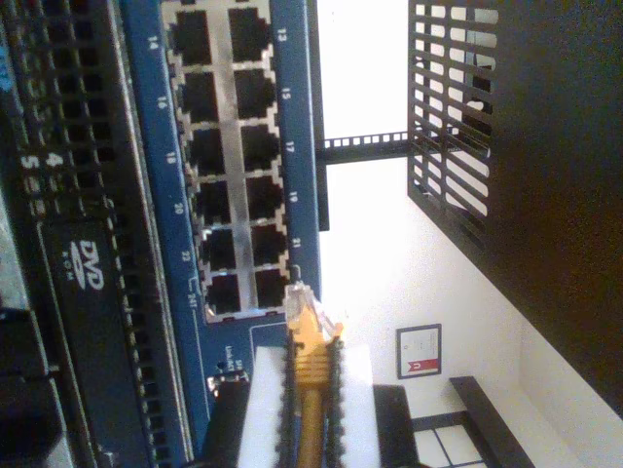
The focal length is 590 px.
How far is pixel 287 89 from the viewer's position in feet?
0.502

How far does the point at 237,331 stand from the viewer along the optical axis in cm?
17.6

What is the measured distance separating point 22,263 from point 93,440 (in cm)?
5.6

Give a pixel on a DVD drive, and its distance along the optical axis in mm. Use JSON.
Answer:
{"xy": [82, 262], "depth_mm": 149}

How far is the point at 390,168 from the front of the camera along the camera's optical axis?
335.9cm

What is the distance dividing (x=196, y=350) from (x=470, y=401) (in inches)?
168.86

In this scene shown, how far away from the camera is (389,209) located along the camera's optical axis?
11.372ft

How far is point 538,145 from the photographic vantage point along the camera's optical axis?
0.341 metres

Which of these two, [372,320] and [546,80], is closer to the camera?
[546,80]

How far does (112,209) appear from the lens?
145 mm

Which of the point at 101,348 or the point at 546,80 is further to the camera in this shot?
the point at 546,80

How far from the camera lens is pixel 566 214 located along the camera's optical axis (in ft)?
1.052

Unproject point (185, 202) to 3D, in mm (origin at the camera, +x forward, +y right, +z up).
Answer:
(158, -36, 8)

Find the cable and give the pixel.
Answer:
[311, 362]

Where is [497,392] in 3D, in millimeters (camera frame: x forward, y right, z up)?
(4276, 1283, -1149)

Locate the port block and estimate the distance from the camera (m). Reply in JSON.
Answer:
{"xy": [230, 156], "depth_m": 0.156}

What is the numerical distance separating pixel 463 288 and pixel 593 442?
1146mm

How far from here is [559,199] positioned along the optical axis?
0.326m

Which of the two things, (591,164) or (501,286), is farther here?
(501,286)

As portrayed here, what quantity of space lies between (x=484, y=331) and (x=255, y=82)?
13.902 ft
